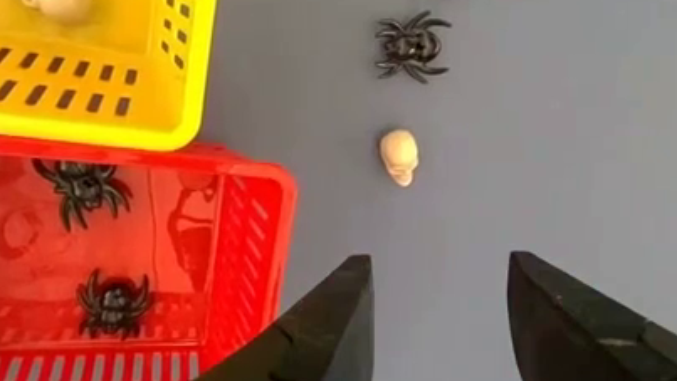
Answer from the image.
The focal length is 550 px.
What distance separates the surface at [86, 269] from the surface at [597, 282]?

About 24.9 cm.

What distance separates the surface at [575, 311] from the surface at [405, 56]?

About 15.7 cm.

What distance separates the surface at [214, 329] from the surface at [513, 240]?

About 14.5 cm.

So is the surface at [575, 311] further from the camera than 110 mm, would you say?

No.

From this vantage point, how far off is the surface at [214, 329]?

About 22.9 cm.

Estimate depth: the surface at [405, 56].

About 21.5 cm.

